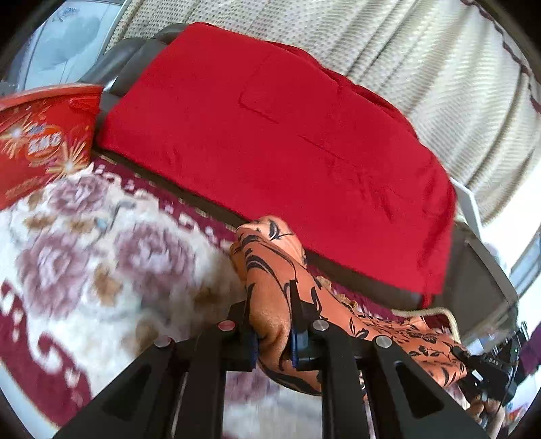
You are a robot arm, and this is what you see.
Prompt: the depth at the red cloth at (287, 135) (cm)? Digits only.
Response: 48

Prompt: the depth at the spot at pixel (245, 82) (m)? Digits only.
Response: 0.45

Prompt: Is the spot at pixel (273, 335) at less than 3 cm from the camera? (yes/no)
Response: No.

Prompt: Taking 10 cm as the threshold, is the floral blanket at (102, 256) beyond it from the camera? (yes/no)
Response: Yes.

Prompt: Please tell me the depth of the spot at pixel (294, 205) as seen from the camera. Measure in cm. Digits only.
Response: 49

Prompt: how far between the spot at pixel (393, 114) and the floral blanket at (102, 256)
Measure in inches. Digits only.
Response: 36

